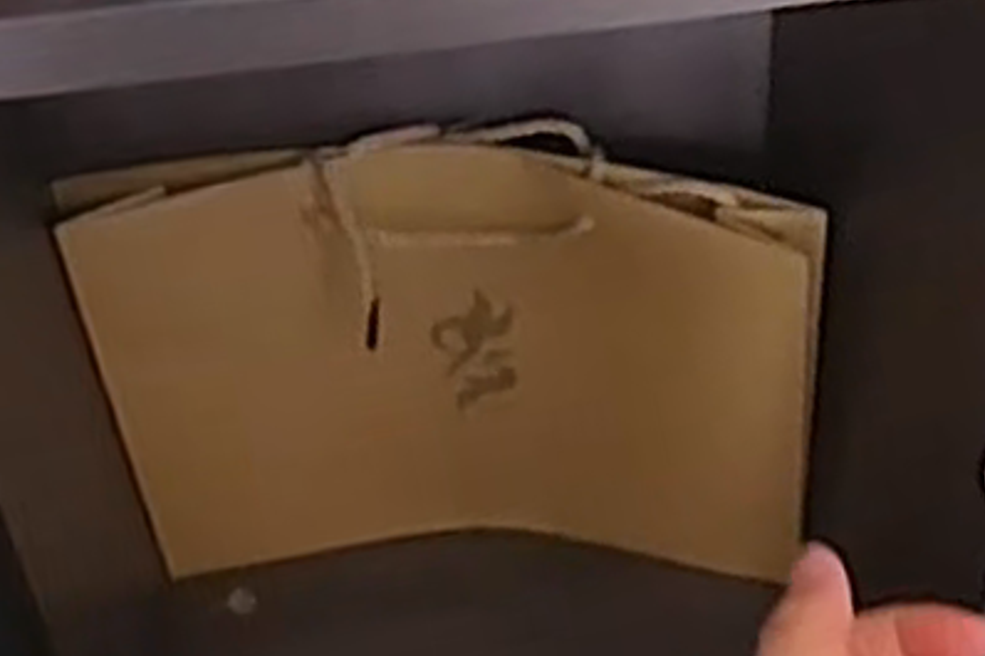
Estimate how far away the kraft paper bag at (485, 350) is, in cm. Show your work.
Endpoints: (79, 321), (820, 321)
Actual size ≈ 32.6 cm
Size in pixels = 820 − 79 = 741 px
Focal length ≈ 1730 px
Depth = focal length × actual size / size in pixels = 1730 × 32.6 / 741 = 76.1 cm
